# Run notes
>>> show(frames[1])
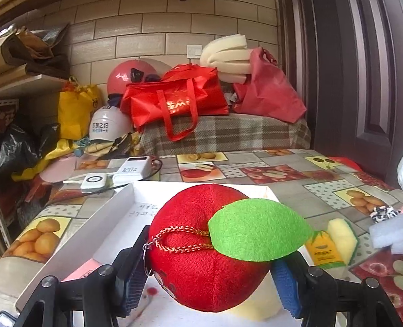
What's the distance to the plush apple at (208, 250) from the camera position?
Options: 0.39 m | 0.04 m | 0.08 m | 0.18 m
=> 0.08 m
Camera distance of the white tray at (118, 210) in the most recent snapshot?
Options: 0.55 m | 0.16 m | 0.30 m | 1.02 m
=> 0.30 m
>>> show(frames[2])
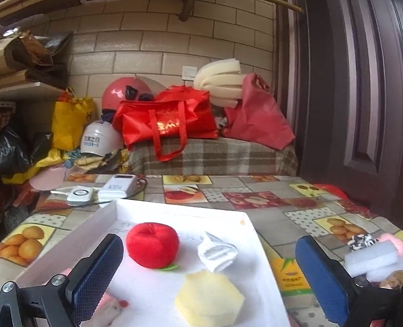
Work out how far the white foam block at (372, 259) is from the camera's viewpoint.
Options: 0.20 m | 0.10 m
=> 0.20 m
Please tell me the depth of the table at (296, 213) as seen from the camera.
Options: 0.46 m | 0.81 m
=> 0.46 m
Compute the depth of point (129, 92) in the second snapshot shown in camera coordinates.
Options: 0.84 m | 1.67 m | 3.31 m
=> 0.84 m
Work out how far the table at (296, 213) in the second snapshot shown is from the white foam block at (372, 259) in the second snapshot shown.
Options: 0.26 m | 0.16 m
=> 0.26 m
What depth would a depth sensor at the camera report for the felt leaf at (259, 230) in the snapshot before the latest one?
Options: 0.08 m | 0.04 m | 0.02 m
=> 0.08 m
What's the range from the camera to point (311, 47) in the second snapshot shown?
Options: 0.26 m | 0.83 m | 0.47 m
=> 0.83 m
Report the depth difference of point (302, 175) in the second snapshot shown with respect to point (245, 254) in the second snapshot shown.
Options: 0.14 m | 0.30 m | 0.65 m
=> 0.65 m
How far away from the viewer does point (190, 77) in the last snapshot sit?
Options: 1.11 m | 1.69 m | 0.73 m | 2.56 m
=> 1.11 m
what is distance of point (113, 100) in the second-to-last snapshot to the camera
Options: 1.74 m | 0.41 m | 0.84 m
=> 0.84 m
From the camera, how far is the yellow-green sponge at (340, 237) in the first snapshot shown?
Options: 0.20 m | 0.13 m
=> 0.20 m
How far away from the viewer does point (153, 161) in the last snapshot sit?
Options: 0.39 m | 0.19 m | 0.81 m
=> 0.81 m
